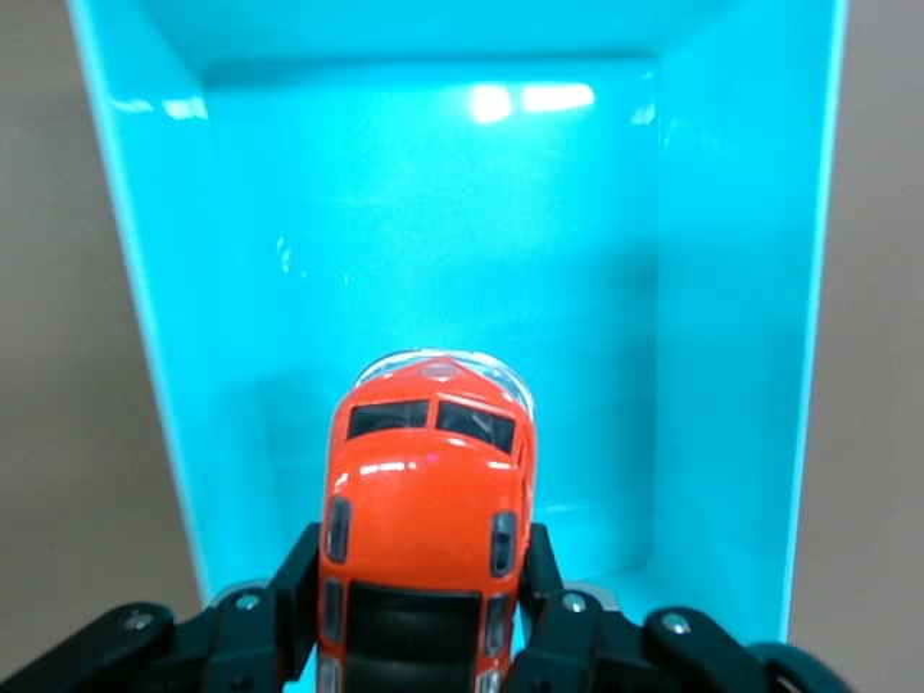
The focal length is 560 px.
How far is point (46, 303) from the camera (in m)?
0.251
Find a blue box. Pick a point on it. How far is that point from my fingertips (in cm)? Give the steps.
Where the fingertips would meet: pixel (428, 552), depth ≈ 16.4 cm
Blue box: pixel (575, 191), depth ≈ 28.9 cm
Ahead = object depth − fingertip depth = 28.9 − 16.4 = 12.5 cm
Right of the fingertips ≈ 6.8 cm
Down from the fingertips ≈ -14.1 cm
Distance = √(ahead² + right² + down²) = √(12.5² + 6.8² + (-14.1)²) = 20.0 cm
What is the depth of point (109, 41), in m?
0.173
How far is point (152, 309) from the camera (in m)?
0.190
